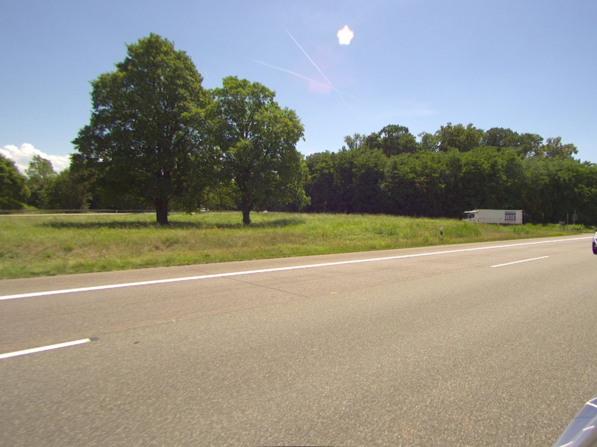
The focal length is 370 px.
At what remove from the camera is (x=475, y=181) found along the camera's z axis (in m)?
76.1

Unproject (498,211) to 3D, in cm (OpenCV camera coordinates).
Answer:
(3486, -211, 6435)

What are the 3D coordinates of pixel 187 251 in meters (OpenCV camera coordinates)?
(-4.02, 0.97, 13.44)

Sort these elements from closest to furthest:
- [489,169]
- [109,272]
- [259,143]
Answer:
[109,272], [259,143], [489,169]

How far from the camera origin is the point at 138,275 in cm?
987

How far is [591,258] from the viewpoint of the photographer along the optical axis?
1428cm

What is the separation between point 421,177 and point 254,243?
64.5 metres

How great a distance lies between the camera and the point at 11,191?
69512 mm

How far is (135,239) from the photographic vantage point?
15993 millimetres

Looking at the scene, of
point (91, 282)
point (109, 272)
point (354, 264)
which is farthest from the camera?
point (354, 264)

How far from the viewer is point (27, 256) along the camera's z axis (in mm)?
12209

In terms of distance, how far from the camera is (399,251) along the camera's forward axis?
57.1 feet

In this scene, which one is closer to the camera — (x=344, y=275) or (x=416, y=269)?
(x=344, y=275)

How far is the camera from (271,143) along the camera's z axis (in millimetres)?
32963

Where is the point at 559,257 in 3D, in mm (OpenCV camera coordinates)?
(10098, 1290, 14282)

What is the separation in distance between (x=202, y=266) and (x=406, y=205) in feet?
234

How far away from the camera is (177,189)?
37.8m

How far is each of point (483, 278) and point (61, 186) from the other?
8975 cm

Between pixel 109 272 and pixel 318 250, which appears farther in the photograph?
pixel 318 250

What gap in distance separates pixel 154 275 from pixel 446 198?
76150 millimetres

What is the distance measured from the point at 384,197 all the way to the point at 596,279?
71100 mm

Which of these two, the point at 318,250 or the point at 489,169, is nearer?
the point at 318,250

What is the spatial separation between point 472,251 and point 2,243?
1925 cm
